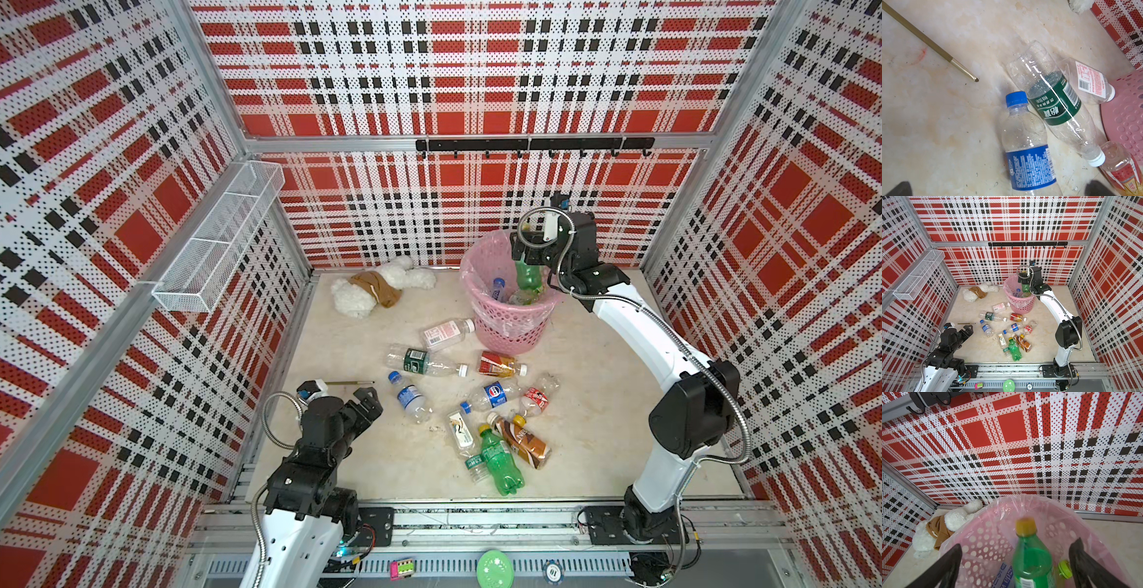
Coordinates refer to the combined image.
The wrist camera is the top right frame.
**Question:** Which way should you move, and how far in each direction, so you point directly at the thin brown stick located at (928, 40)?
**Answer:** Left: 3.5 inches / up: 1.5 inches.

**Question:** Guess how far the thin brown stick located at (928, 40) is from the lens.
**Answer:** Approx. 8.9 inches.

